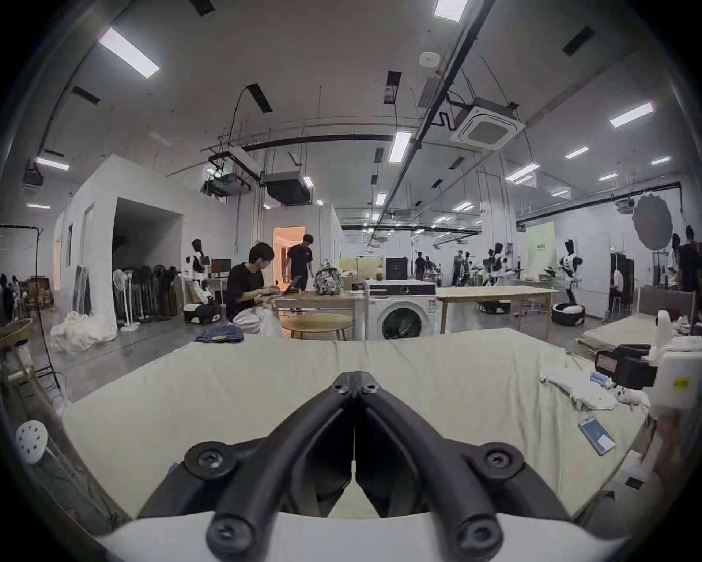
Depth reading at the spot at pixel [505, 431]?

0.35 m

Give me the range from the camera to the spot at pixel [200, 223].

4.50 m

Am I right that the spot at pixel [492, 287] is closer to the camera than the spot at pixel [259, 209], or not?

yes

